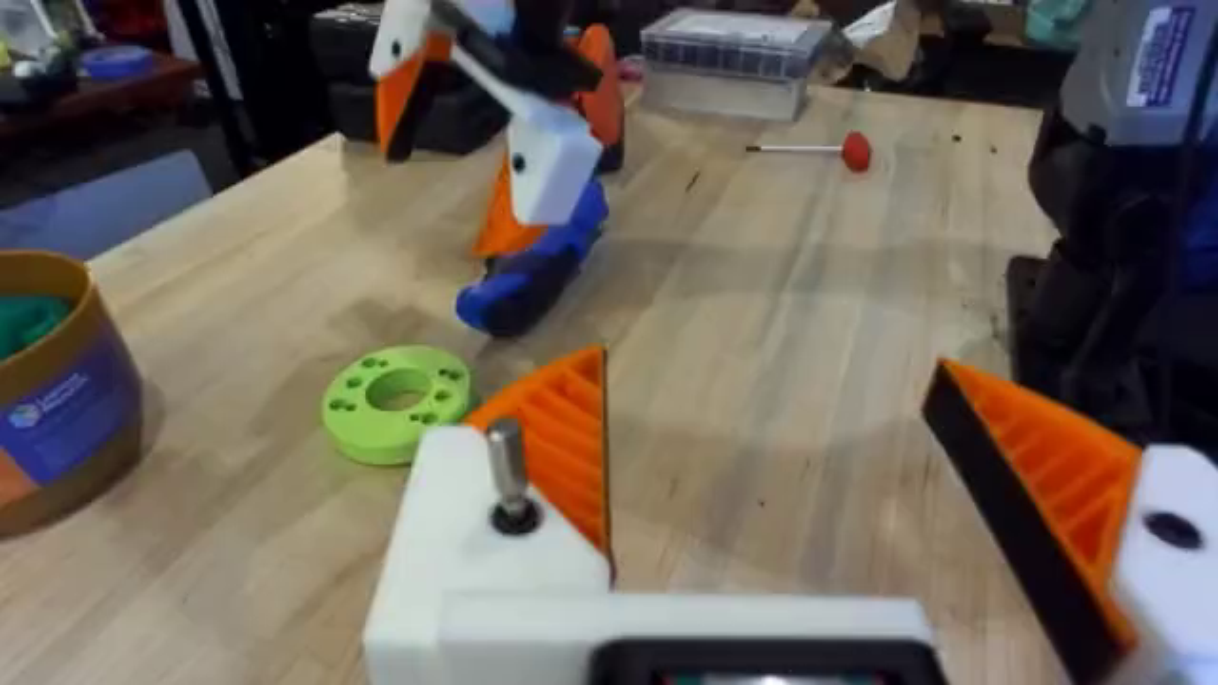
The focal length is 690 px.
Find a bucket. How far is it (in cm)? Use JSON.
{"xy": [69, 379], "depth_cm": 33.6}
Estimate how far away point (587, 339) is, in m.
0.48
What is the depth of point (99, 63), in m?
1.30
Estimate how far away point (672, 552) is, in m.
0.34
